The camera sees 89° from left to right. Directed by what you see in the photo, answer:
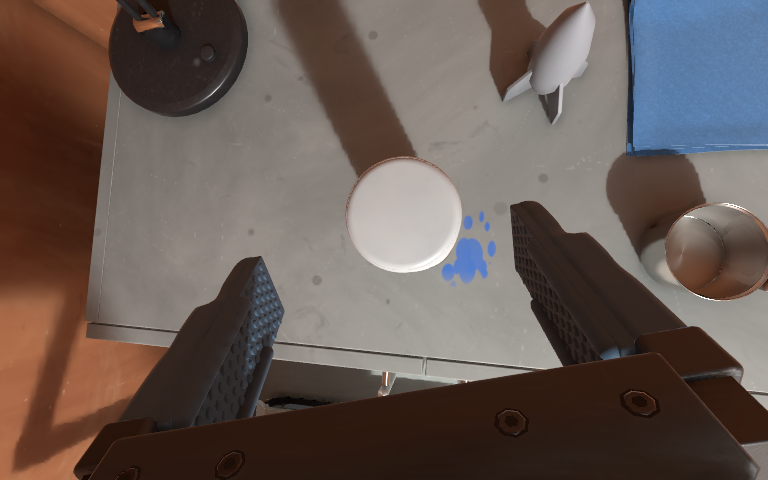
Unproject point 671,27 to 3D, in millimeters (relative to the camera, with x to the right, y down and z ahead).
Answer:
(277, -205, 377)

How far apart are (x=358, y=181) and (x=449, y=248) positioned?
62mm

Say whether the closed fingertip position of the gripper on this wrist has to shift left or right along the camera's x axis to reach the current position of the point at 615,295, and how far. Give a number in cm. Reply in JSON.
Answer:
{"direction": "right", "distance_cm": 5.0}

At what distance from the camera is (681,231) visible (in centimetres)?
36.7

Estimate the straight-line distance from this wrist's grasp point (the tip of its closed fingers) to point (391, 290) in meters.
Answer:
0.258

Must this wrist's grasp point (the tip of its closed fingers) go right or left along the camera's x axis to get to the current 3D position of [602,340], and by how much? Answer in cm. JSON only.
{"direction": "right", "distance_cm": 4.2}

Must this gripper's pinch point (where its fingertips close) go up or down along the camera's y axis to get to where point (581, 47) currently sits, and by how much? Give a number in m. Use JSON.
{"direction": "up", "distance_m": 0.154}

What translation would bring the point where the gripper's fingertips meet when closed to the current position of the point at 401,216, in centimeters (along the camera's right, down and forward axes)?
(0.7, -2.1, 5.7)

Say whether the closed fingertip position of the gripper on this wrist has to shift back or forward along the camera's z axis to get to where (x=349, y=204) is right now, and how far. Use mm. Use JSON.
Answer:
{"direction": "forward", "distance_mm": 62}

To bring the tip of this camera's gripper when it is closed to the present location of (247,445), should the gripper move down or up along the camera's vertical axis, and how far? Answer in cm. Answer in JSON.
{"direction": "down", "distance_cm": 2.5}

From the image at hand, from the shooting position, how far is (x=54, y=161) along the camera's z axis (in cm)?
62.5

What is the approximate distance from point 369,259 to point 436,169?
6.0cm

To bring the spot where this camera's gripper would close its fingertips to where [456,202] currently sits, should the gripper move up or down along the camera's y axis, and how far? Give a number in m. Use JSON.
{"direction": "up", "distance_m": 0.028}

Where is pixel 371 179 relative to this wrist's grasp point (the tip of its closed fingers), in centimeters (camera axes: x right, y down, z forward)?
(-0.9, -4.1, 6.0)

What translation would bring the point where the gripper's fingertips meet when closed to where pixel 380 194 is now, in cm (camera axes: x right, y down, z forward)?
(-0.4, -3.3, 5.9)

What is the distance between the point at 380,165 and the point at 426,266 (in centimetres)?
6.0

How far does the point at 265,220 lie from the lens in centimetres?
43.3

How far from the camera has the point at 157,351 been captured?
87.9 cm

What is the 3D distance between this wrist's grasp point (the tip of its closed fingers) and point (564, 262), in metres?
0.067

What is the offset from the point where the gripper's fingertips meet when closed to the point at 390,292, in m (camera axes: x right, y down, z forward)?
(0.005, 0.046, 0.254)
